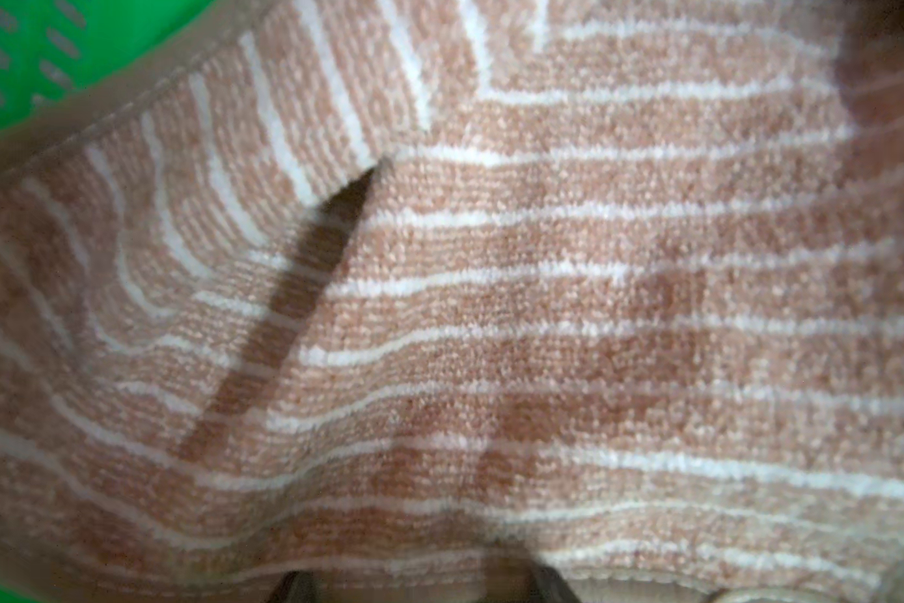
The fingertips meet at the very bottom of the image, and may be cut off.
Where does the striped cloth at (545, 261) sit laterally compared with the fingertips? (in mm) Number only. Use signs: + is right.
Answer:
+25
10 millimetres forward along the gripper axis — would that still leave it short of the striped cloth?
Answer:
Yes
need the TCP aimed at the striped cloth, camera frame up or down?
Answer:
up
